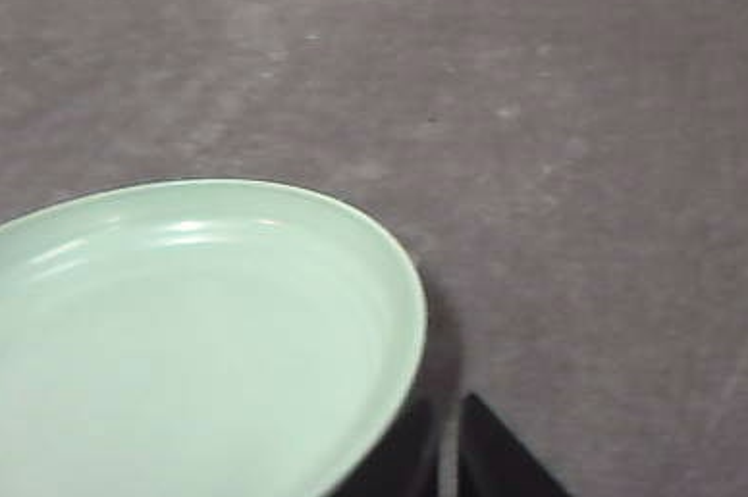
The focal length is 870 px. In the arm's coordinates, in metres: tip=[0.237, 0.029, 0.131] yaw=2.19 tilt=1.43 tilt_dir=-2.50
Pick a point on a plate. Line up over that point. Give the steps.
Plate: at (116, 395)
Going straight down, the gripper lands: below the picture
Error right in the picture ≈ -0.125 m
Error up in the picture ≈ 0.135 m
Picture right, in the arm's axes = (cos(yaw), sin(yaw)) = (cos(2.19), sin(2.19)) = (-0.580, 0.814)
Picture up, in the arm's axes = (-sin(yaw), cos(yaw)) = (-0.814, -0.580)
Move = error right × picture right + error up × picture up = -0.125 × (-0.580, 0.814) + 0.135 × (-0.814, -0.580) = (-0.037, -0.180) m
Goal = tip + move = (0.237, 0.029) + (-0.037, -0.180) = (0.200, -0.151) m
Length of the move = √((-0.037)² + (-0.180)²) = 0.184 m
Lined up before moving (within 0.02 m)? 0.184 ≥ 0.02, so no
